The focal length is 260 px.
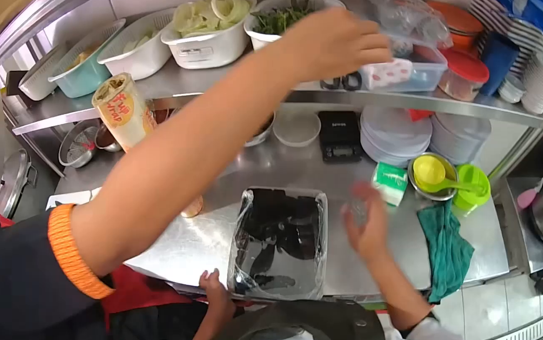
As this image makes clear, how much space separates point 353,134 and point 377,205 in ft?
1.553

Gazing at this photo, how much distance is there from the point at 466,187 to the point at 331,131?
0.479 metres

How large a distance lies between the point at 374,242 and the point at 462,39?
0.493 m

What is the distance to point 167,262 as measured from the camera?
0.684 metres

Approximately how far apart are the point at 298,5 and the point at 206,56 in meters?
0.241

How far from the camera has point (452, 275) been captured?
0.527 m

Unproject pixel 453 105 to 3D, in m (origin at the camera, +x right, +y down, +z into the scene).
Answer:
(0.560, -0.207, 0.642)

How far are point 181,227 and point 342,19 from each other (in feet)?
2.285

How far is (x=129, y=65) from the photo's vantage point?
0.481 m

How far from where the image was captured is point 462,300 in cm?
109.4

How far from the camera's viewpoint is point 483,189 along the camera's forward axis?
21.61 inches

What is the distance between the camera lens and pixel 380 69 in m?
0.381

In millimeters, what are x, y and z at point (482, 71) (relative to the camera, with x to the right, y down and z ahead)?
(397, -197, 345)

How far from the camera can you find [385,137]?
0.694 m

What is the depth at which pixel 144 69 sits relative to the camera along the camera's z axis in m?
0.502

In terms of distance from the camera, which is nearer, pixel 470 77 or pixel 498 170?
pixel 470 77

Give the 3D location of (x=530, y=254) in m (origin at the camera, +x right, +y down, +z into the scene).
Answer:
(1.300, 0.442, 0.751)

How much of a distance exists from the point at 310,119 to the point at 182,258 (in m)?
0.591

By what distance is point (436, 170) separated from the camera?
2.175 feet
